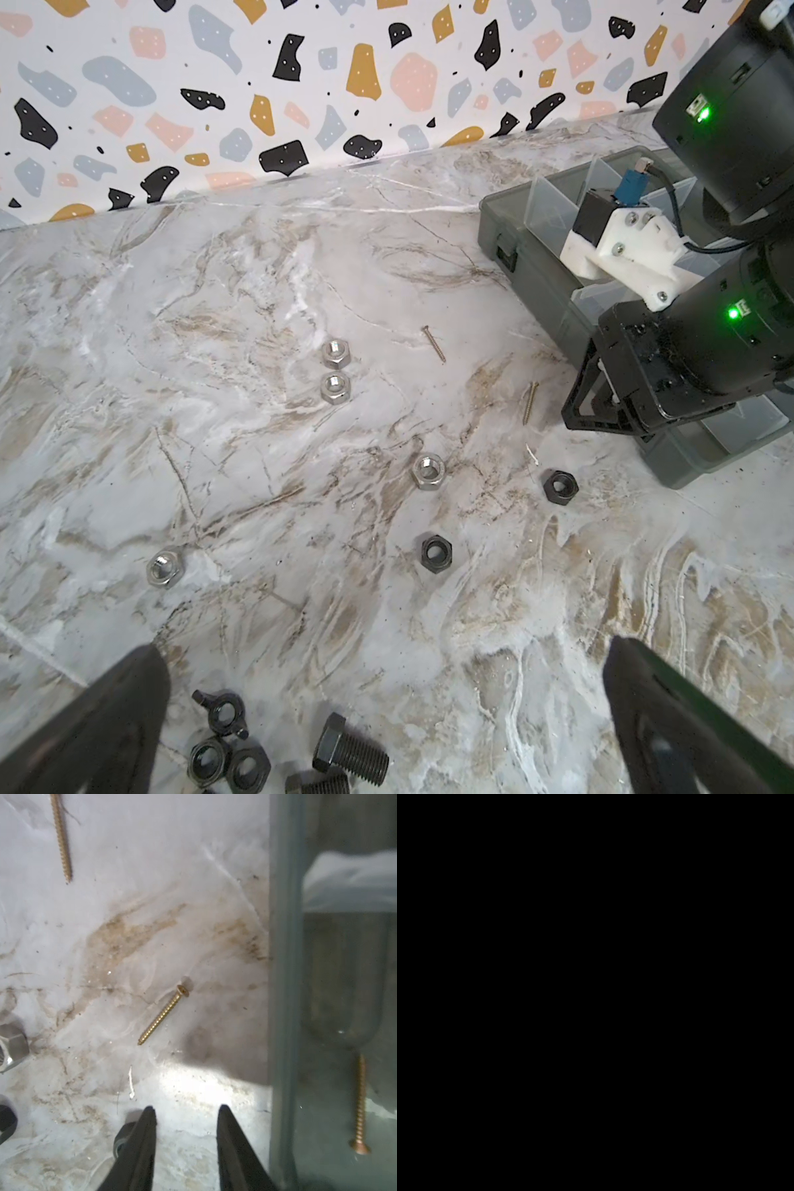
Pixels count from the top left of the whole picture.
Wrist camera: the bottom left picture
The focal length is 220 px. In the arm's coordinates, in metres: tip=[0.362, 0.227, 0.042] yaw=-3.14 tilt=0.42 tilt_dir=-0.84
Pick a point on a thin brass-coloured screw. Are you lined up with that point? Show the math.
Thin brass-coloured screw: at (165, 1014)
Where the gripper would land: (198, 1087)
Error right in the picture ≈ -0.017 m
Error up in the picture ≈ 0.037 m
Picture right, in the arm's axes = (cos(yaw), sin(yaw)) = (cos(-3.14), sin(-3.14)) = (-1.000, -0.002)
Picture up, in the arm's axes = (-sin(yaw), cos(yaw)) = (0.002, -1.000)
Move = error right · picture right + error up · picture up = -0.017 · (-1.000, -0.002) + 0.037 · (0.002, -1.000) = (0.017, -0.037) m
New position = tip + move = (0.362, 0.227) + (0.017, -0.037) = (0.379, 0.190) m
Length of the move = √(0.017² + (-0.037)²) = 0.041 m
Lined up (within 0.02 m)? 0.041 ≥ 0.02, so no
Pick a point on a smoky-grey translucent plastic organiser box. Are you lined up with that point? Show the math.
Smoky-grey translucent plastic organiser box: at (283, 966)
Where the gripper would land: (198, 1087)
Error right in the picture ≈ 0.037 m
Error up in the picture ≈ 0.060 m
Picture right, in the arm's axes = (cos(yaw), sin(yaw)) = (cos(-3.14), sin(-3.14)) = (-1.000, -0.002)
Picture up, in the arm's axes = (-sin(yaw), cos(yaw)) = (0.002, -1.000)
Move = error right · picture right + error up · picture up = 0.037 · (-1.000, -0.002) + 0.060 · (0.002, -1.000) = (-0.037, -0.060) m
New position = tip + move = (0.362, 0.227) + (-0.037, -0.060) = (0.325, 0.167) m
Length of the move = √((-0.037)² + (-0.060)²) = 0.070 m
Lined up (within 0.02 m)? 0.070 ≥ 0.02, so no
